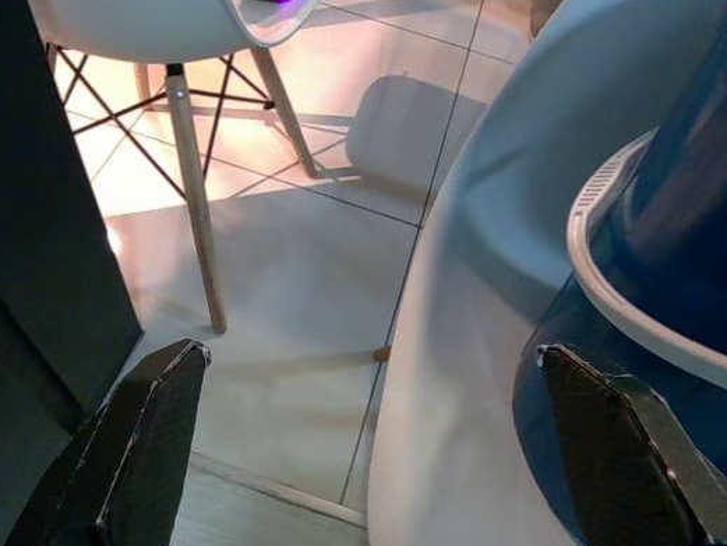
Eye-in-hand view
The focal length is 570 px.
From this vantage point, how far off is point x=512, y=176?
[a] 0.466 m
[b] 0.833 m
a
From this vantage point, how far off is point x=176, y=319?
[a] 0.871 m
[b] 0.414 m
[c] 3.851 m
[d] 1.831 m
a
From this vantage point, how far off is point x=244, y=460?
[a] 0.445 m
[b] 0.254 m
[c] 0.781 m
c
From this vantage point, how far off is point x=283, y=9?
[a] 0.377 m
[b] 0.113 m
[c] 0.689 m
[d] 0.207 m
c
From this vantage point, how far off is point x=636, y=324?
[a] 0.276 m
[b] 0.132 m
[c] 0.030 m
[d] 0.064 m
a
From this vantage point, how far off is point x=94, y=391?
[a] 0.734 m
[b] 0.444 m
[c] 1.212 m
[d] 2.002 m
a
